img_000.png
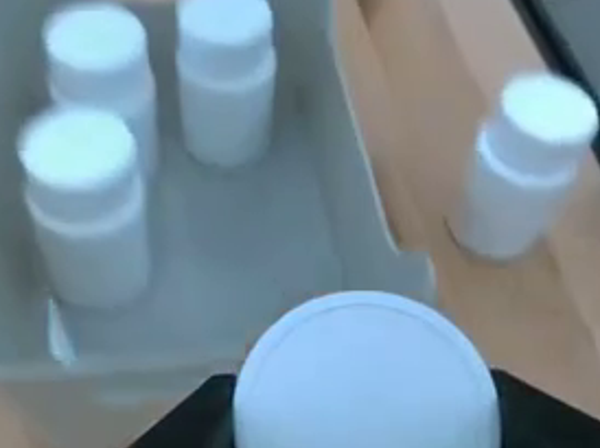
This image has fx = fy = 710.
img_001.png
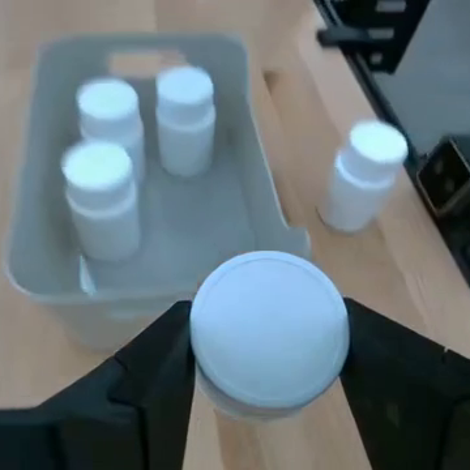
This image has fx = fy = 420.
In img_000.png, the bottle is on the right.
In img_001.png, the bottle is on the right.
